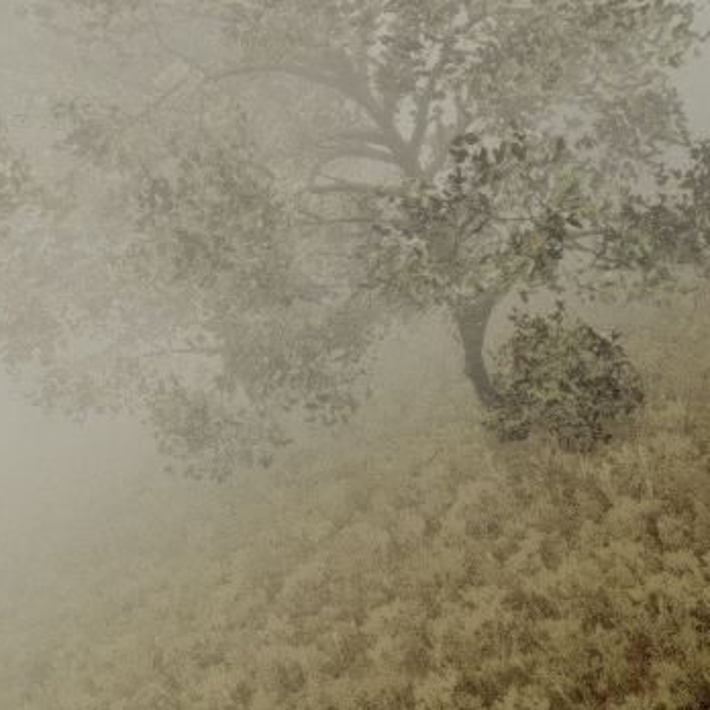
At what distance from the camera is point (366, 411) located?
1839cm

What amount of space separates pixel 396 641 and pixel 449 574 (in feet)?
4.06

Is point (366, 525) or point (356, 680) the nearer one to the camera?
point (356, 680)

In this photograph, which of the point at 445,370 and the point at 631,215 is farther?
the point at 445,370

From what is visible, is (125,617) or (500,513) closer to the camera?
(500,513)

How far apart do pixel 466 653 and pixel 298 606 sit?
3.72 meters

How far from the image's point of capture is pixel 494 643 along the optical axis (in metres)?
8.27

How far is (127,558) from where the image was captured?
15.2 metres

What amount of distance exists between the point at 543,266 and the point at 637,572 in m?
3.75

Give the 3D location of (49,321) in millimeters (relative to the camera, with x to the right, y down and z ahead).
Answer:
(-8352, -977, 17574)

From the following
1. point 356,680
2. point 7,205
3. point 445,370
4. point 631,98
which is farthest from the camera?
point 445,370

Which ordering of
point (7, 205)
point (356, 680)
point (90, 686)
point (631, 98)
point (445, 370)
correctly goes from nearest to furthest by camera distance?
point (356, 680), point (7, 205), point (90, 686), point (631, 98), point (445, 370)

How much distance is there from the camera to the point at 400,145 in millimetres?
13211

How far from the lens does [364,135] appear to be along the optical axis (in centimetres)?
1370

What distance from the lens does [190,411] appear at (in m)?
14.7

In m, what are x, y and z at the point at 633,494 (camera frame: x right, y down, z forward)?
(3.96, 1.94, 9.70)

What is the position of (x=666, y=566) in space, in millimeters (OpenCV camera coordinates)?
(3485, 2327, 7733)

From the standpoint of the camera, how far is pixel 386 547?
10826mm

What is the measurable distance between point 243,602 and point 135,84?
11302 mm

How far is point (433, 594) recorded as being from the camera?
9.07 meters

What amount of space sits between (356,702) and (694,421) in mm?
6686

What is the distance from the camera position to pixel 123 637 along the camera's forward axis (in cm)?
1174

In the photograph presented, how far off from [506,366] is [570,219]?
423 centimetres
